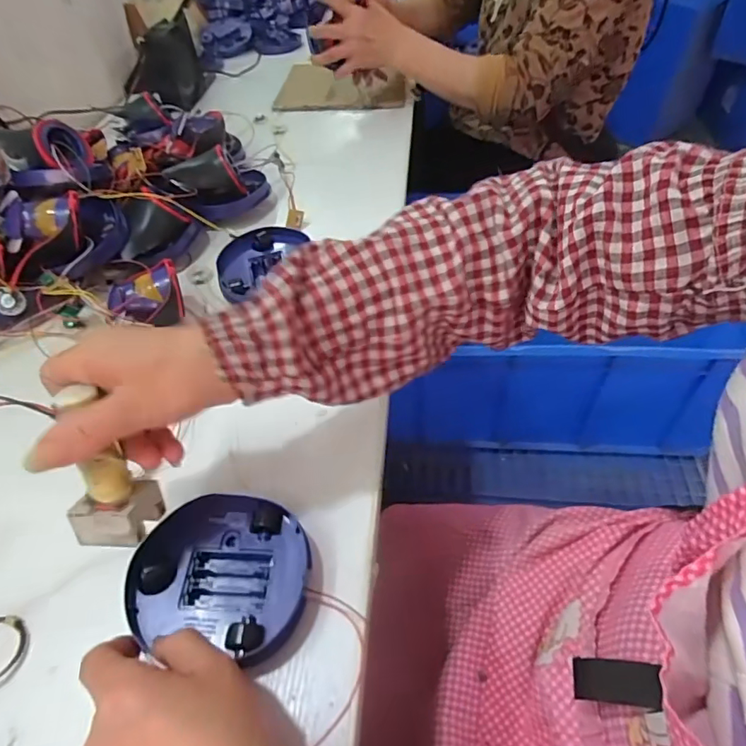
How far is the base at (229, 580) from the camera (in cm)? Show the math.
Edges: (125, 579), (308, 579)
True span ≈ 11.7 cm
Span in pixels = 308 - 125 = 183 px
Focal length ≈ 510 px
Depth = focal length · true span / span in pixels = 510 · 11.7 / 183 = 32.6 cm
